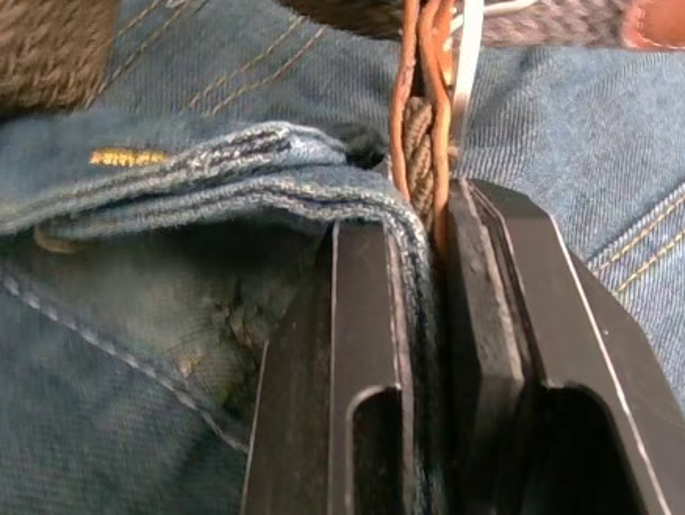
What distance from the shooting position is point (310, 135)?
0.290 ft

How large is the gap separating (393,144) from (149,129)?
0.154ft

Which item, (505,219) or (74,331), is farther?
(74,331)

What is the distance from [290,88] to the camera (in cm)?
14.6

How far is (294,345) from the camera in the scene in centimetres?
6.4

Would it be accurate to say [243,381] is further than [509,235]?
Yes

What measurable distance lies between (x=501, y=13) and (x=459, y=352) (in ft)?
0.205

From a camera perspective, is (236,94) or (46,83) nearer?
(46,83)

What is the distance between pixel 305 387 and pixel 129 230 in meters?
0.041

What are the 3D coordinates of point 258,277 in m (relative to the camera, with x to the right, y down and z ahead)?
(-0.014, 0.003, 0.103)

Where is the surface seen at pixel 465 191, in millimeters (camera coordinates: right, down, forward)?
(16, -9, 82)

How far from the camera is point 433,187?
0.263 feet

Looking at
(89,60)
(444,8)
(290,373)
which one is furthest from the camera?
(89,60)

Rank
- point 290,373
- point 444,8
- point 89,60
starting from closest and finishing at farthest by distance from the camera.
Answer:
1. point 290,373
2. point 444,8
3. point 89,60

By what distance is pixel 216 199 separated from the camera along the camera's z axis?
0.082 metres

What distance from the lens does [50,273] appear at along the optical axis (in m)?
0.105

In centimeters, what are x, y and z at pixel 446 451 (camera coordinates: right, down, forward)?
(1.1, 2.1, 6.9)

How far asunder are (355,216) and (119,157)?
0.139 feet

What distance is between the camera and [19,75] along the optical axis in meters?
0.106

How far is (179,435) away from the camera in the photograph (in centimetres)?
9.4

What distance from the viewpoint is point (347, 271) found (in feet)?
0.223

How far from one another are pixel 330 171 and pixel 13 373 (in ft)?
0.193

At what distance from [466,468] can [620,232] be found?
7.7cm
